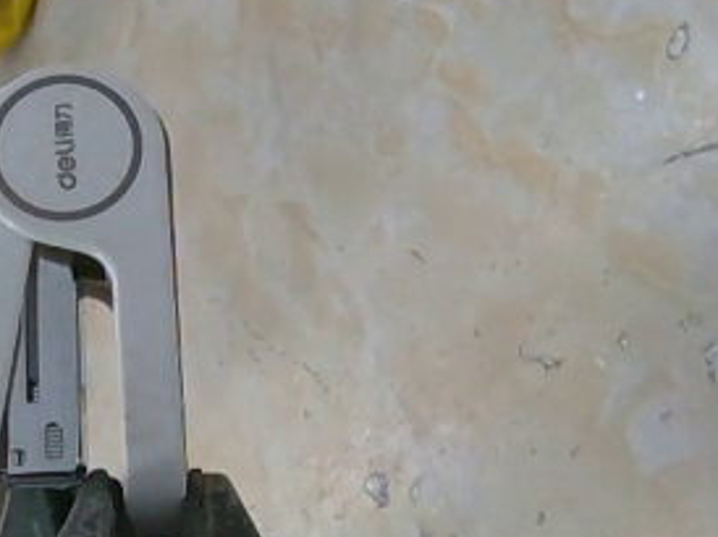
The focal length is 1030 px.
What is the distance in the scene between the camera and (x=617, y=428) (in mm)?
214

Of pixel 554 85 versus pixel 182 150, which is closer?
pixel 554 85

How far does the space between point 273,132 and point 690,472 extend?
162 millimetres

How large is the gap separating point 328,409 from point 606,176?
107mm

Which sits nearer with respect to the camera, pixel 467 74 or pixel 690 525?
pixel 690 525

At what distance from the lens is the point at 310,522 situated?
0.293 m

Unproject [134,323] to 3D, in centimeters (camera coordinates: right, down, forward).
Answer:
(-2.9, 0.7, 13.1)

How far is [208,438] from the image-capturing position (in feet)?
1.106

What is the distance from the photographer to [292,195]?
11.96 inches

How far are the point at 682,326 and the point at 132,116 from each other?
0.116 m

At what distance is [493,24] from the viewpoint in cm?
24.4

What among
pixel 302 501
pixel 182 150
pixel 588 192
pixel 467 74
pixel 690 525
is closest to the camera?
pixel 690 525

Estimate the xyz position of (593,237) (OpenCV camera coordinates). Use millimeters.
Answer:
(47, -6, 220)

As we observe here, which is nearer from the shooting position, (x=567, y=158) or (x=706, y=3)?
(x=706, y=3)

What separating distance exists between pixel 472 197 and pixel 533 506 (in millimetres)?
72

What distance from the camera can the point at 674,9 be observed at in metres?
0.208

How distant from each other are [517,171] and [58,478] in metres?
0.138

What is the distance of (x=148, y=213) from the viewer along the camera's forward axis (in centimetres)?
13.5

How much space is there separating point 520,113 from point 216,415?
15.1cm

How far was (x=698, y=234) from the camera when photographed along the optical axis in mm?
202

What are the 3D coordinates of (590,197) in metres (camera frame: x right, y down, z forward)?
(0.047, -0.014, 0.221)

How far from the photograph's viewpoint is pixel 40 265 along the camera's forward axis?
140 millimetres

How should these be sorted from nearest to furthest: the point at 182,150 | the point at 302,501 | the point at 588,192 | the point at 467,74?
the point at 588,192
the point at 467,74
the point at 302,501
the point at 182,150
